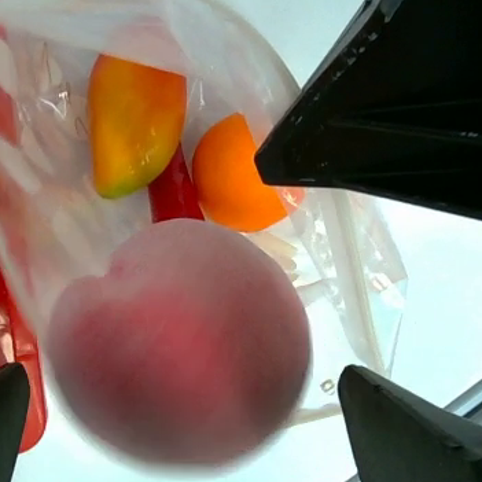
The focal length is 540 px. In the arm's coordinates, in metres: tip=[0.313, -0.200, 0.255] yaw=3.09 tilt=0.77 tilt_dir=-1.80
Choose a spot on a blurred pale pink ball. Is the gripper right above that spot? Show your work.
Blurred pale pink ball: pixel (179, 343)
Spot straight below the gripper: (184, 372)
Error right in the image: about -0.001 m
Error up in the image: about 0.008 m
Image right, in the arm's axes = (cos(yaw), sin(yaw)) = (cos(3.09), sin(3.09)) = (-0.999, 0.052)
Image up, in the arm's axes = (-sin(yaw), cos(yaw)) = (-0.052, -0.999)
Move = error right * image right + error up * image up = -0.001 * (-0.999, 0.052) + 0.008 * (-0.052, -0.999) = (0.001, -0.008) m
New position = tip + move = (0.313, -0.200) + (0.001, -0.008) = (0.314, -0.208) m
Distance to move = sqrt(0.001^2 + (-0.008)^2) = 0.008 m
Lined up (within 0.02 m)? 0.008 < 0.02, so yes
